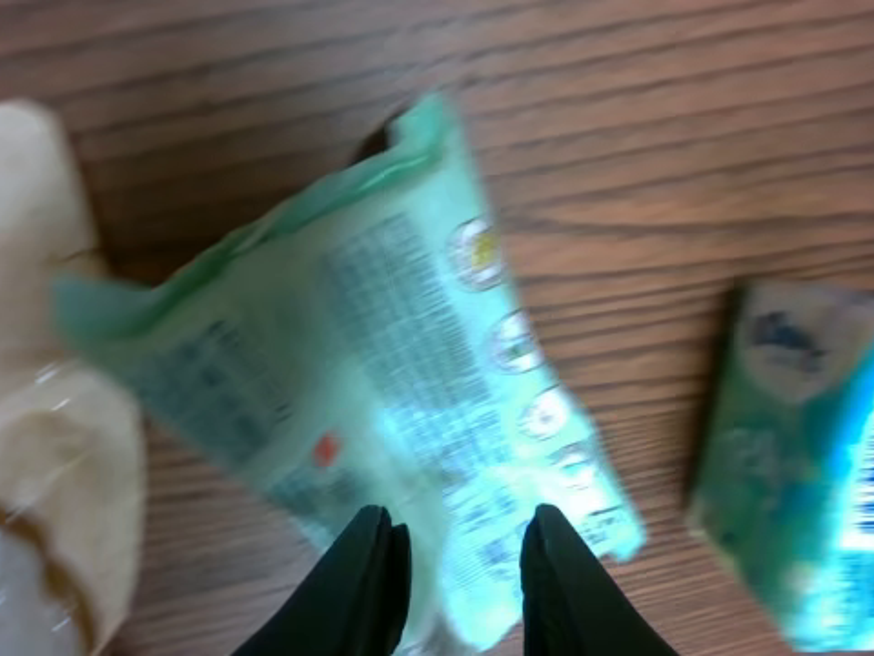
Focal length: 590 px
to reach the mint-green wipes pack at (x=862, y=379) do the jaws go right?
Yes.

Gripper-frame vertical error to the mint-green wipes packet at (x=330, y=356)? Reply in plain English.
The up/down move of the end effector in its own frame that lines it up with the mint-green wipes packet at (x=330, y=356) is 2.3 cm up.

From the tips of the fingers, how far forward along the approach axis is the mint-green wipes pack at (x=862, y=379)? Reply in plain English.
For the fingertips to be even with the mint-green wipes pack at (x=862, y=379), the arm must advance 2.8 cm.

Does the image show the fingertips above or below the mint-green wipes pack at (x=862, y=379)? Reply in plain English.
In the image, the fingertips are below the mint-green wipes pack at (x=862, y=379).

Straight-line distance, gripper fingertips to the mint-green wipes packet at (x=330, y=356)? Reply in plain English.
Right now, the mint-green wipes packet at (x=330, y=356) is 3.6 cm from the gripper tips.

